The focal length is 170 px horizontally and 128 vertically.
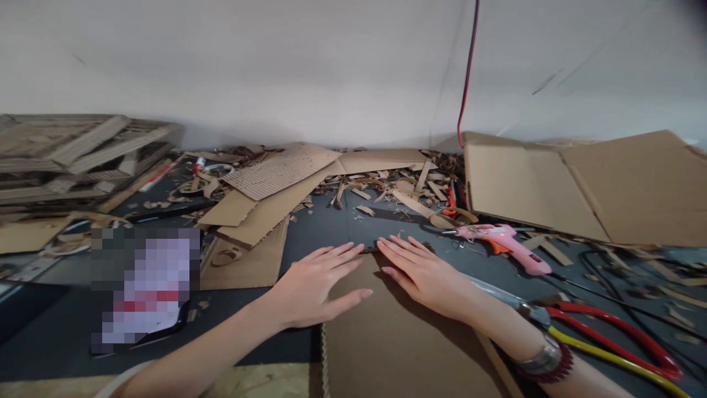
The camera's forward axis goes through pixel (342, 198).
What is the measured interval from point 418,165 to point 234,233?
18.42 inches

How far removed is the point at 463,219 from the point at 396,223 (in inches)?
5.44

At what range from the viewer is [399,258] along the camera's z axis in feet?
0.80

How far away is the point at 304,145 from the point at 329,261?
414 millimetres

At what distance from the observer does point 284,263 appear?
0.897 ft

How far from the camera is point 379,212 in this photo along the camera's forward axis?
35.6 cm

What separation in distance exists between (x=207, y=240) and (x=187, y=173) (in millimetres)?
285

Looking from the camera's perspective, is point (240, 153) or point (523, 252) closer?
point (523, 252)

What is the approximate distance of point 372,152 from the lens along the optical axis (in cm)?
51.4

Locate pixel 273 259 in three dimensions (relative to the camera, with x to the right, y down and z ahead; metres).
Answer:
(-0.106, 0.126, 0.270)

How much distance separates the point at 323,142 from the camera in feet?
1.69

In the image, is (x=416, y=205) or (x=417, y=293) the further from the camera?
(x=416, y=205)

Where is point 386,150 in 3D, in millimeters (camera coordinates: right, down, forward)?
(136, -193, 532)

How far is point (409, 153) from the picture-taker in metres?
0.52

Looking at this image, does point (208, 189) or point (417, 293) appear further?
point (208, 189)

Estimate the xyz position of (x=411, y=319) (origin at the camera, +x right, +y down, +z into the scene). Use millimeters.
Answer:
(84, 194, 212)

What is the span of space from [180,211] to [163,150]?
0.29 metres

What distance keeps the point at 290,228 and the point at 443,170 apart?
442mm

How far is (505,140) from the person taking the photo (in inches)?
18.28

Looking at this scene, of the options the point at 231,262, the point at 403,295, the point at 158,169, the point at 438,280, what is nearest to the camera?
the point at 438,280

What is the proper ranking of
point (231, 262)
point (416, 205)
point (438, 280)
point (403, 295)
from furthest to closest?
point (416, 205) → point (231, 262) → point (403, 295) → point (438, 280)

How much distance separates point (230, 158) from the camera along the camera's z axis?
0.47 meters

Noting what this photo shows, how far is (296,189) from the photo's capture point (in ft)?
1.20
